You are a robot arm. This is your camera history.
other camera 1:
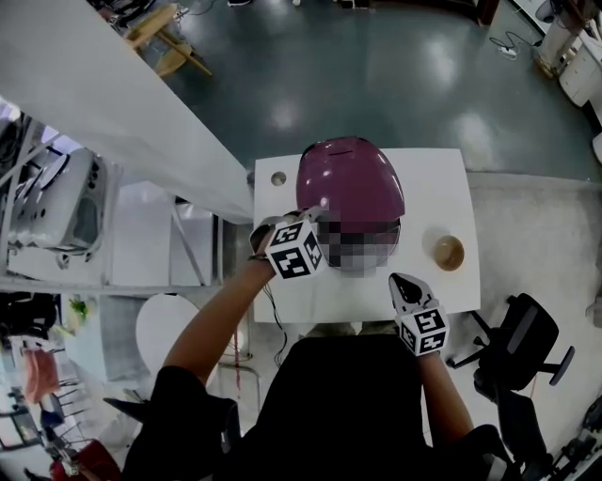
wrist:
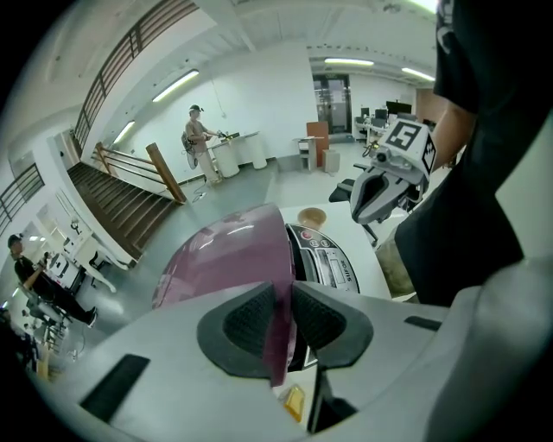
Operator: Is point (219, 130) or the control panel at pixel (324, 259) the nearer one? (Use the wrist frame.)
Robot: The control panel at pixel (324, 259)
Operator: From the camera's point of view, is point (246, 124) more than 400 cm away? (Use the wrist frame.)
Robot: No
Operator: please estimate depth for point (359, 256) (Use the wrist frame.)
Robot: 39 cm
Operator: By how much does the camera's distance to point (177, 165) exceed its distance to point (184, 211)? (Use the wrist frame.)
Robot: 97 cm
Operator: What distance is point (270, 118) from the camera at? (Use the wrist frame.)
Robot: 232 cm
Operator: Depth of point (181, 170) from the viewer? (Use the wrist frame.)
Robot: 305 cm
